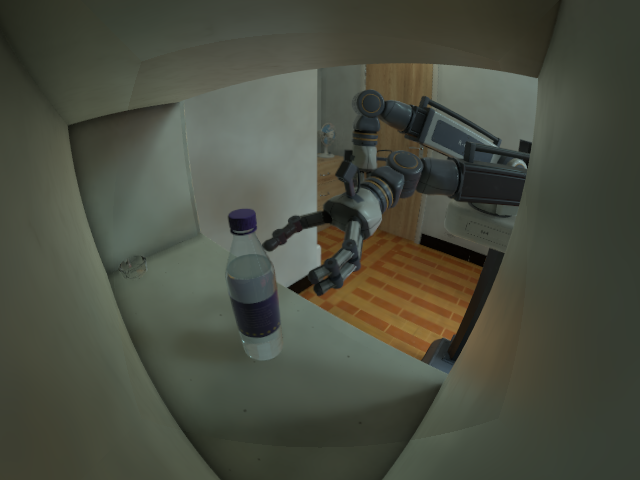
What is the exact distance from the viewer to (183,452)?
149 millimetres

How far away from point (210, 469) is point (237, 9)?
15.33 inches

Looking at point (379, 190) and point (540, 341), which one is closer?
point (540, 341)

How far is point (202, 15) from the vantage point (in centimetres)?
8.6

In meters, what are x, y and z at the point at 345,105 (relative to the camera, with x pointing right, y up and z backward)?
(0.289, 1.525, -2.723)

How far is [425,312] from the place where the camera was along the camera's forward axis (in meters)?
1.818

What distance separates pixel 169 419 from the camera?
8.44 inches

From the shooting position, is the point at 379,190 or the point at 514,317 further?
the point at 379,190

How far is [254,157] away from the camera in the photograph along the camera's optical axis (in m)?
1.337

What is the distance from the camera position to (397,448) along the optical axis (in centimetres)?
23.7

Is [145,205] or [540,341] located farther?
[145,205]

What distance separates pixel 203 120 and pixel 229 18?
114.5 cm

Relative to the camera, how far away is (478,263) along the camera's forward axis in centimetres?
235.0

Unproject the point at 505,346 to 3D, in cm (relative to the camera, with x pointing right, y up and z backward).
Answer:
(6.0, -3.5, -6.6)

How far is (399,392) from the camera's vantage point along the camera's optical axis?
1.020ft

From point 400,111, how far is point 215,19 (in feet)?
1.672

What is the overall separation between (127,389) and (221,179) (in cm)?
122.8

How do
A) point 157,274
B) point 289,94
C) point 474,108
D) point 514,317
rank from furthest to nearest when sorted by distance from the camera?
point 474,108 > point 289,94 > point 157,274 > point 514,317

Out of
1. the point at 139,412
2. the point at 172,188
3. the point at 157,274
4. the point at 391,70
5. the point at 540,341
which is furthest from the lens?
the point at 391,70

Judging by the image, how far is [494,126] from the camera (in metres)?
1.810

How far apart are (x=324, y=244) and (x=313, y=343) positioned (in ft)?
7.730

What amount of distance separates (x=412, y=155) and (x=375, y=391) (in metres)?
0.379

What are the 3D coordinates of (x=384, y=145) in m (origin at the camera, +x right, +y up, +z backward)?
(0.683, 1.000, -2.620)
